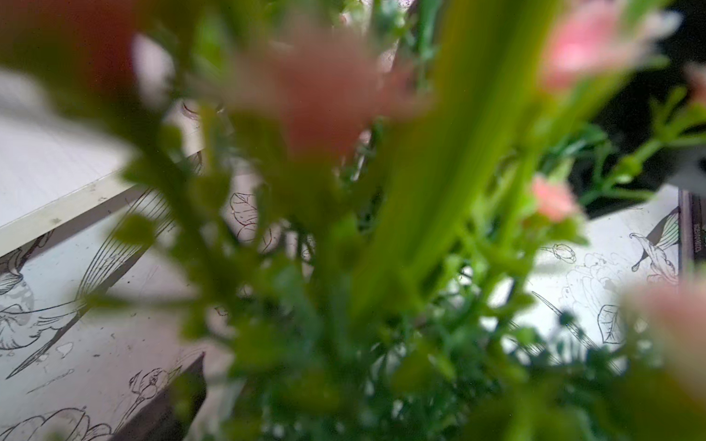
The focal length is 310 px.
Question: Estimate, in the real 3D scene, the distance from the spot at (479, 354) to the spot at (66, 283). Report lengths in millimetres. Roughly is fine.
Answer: 251 mm.

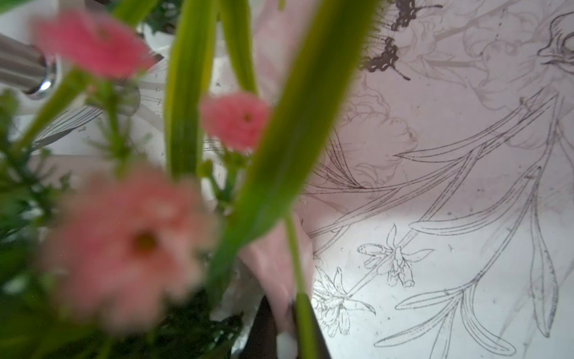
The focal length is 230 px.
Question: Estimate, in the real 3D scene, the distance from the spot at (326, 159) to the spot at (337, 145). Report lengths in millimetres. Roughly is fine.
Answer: 12 mm.

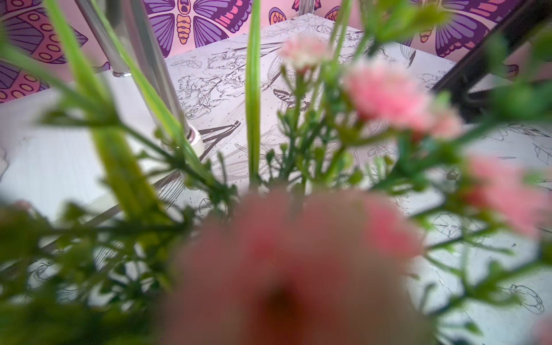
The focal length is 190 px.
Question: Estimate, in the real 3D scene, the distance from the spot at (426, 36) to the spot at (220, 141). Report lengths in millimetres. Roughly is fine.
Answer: 530 mm.

